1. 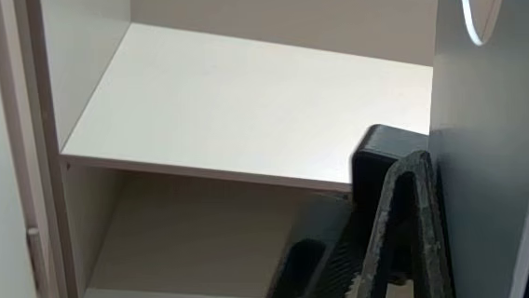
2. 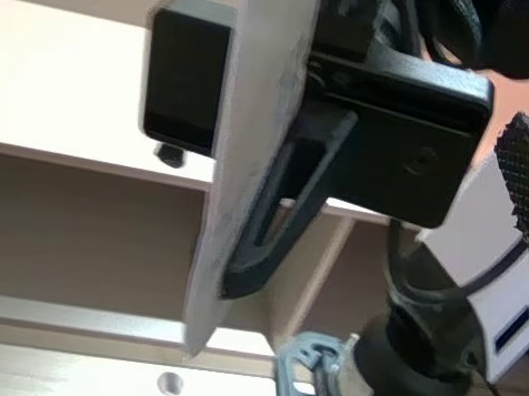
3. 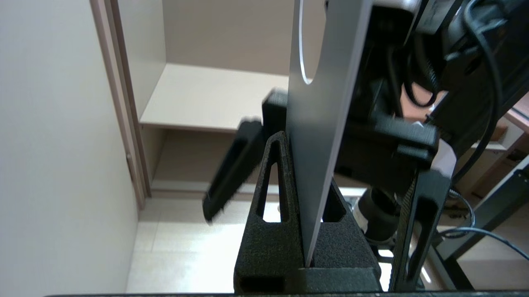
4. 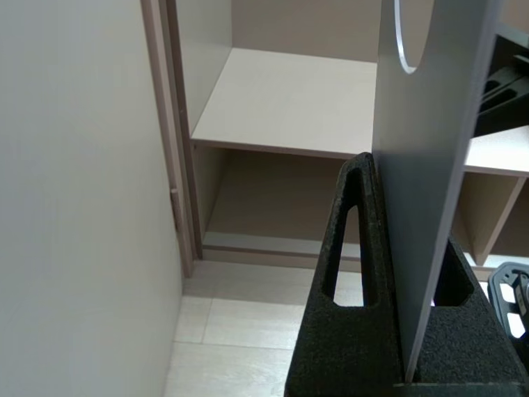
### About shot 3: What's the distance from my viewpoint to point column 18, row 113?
38.8 cm, roughly.

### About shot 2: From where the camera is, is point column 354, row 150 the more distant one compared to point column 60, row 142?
No.

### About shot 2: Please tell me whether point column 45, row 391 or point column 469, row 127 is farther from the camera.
Point column 45, row 391, it's more distant.

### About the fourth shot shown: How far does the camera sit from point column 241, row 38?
It's roughly 133.5 cm from the lens.

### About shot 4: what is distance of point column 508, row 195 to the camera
105.9 cm or so.

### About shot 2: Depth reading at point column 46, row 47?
Estimated at 121.3 cm.

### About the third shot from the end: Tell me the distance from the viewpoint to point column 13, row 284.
Looks like 122.6 cm.

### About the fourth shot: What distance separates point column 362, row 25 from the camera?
Depth: 128.0 cm.

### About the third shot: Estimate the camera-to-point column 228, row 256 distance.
Roughly 103.0 cm.

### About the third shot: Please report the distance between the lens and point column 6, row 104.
About 36.5 cm from the camera.

